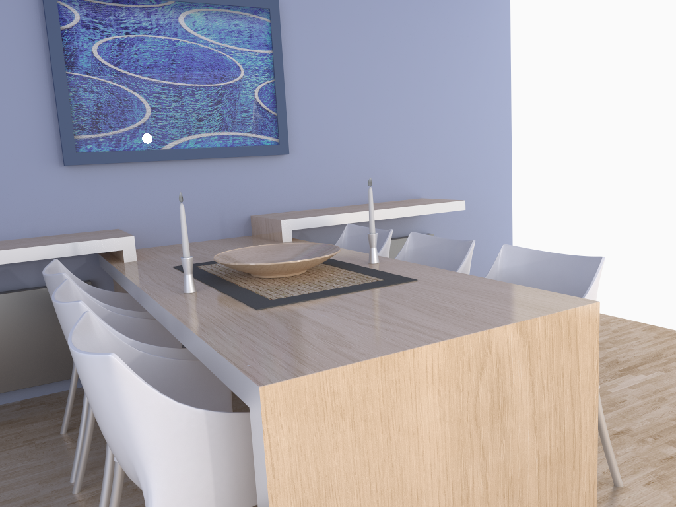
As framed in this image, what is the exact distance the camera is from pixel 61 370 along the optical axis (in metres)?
3.06

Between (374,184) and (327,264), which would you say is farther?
(374,184)

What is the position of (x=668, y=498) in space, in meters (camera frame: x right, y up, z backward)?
(1.07, -0.79, -1.90)

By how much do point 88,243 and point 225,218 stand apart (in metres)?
0.93

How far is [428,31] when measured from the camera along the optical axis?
13.3 feet

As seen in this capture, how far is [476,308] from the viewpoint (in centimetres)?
161

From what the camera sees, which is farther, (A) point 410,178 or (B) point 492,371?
(A) point 410,178

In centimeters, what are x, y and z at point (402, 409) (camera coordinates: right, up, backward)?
(14, -35, -131)

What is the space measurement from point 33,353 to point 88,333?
178 cm

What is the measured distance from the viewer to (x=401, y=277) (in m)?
2.06

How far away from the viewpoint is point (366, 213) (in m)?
3.42

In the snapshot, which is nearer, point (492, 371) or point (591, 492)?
point (492, 371)

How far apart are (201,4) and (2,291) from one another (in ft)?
6.03

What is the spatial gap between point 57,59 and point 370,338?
2.40 meters

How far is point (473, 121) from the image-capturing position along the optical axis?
4330 mm

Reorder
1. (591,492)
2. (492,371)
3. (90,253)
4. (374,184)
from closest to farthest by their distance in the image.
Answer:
(492,371), (591,492), (90,253), (374,184)

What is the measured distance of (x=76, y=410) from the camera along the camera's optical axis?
2.88m

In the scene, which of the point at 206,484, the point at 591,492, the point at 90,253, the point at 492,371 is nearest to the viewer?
the point at 206,484

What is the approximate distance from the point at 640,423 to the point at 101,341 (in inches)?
83.4

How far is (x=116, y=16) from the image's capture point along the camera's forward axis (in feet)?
9.88

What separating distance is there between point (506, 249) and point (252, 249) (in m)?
1.03

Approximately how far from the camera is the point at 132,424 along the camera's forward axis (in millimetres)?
1200

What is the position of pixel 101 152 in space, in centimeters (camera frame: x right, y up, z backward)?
(-123, 52, -305)
